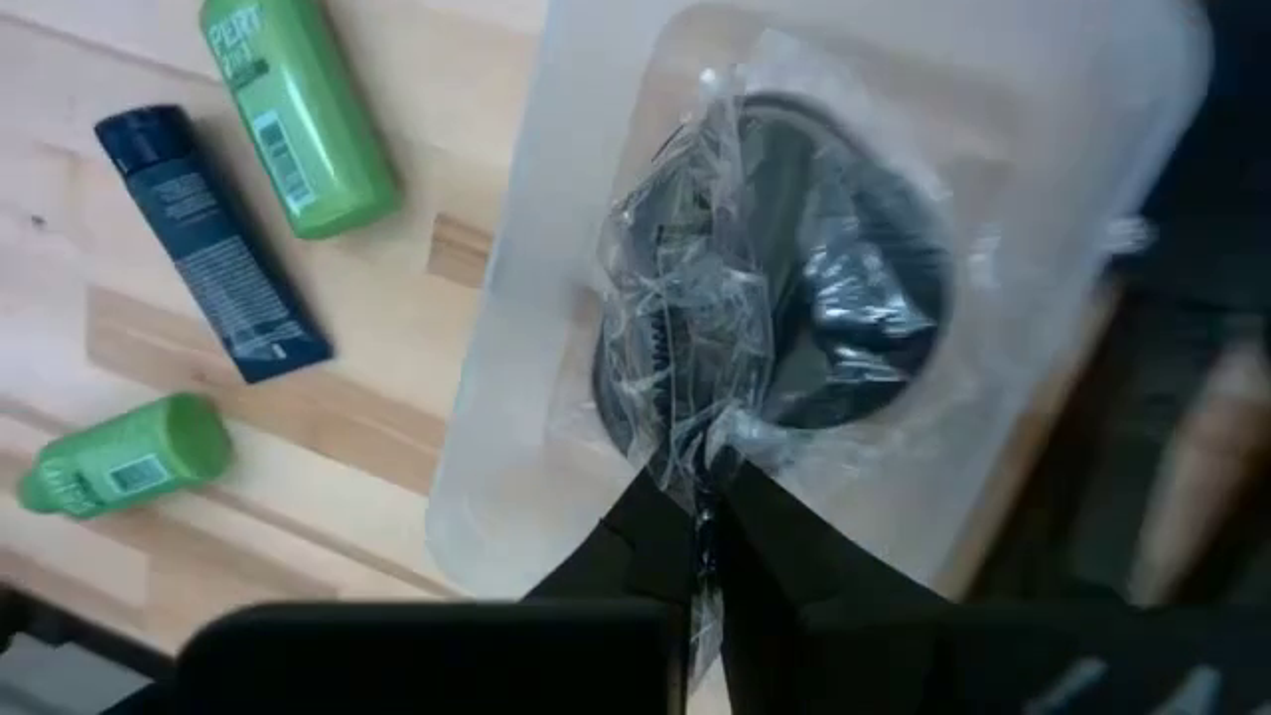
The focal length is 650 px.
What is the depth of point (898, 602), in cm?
5.8
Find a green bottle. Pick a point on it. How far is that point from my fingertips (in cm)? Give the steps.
Where the fingertips would meet: pixel (701, 475), depth ~ 10.9 cm
Green bottle: pixel (271, 40), depth ~ 20.1 cm
Forward = object depth - fingertip depth = 20.1 - 10.9 = 9.2 cm
Right of the fingertips ~ -12.6 cm
Down from the fingertips ~ -12.0 cm
Straight-line distance = sqrt(forward**2 + right**2 + down**2) = sqrt(9.2**2 + (-12.6)**2 + (-12.0)**2) = 19.7 cm
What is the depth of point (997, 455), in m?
0.207
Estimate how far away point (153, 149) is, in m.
0.220
